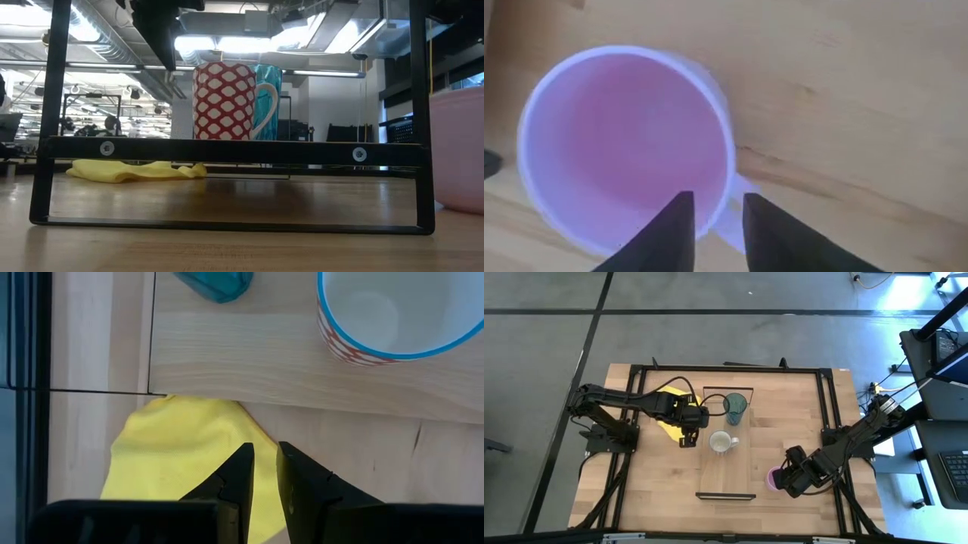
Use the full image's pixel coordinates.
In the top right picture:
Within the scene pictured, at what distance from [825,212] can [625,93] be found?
0.144 meters

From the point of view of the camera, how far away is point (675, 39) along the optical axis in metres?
0.206

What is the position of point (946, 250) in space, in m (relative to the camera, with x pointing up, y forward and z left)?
(-0.073, 0.233, -0.138)

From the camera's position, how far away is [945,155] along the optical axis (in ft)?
0.720

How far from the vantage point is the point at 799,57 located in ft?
0.680

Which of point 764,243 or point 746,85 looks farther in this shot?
point 746,85

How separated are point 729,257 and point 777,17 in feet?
0.503

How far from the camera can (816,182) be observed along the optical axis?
224 millimetres

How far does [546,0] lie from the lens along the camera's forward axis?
201 millimetres

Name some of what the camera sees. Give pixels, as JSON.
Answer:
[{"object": "handle", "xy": [734, 213]}]

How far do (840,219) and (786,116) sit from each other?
0.246ft

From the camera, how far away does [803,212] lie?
228 mm

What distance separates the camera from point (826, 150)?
21.9 cm

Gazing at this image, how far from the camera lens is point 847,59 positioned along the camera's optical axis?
20.8 centimetres

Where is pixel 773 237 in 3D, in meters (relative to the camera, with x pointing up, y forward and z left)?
(-0.023, 0.079, -0.010)

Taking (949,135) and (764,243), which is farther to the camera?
(949,135)

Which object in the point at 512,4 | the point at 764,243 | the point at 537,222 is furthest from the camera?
the point at 537,222

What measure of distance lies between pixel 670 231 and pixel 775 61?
0.153 meters
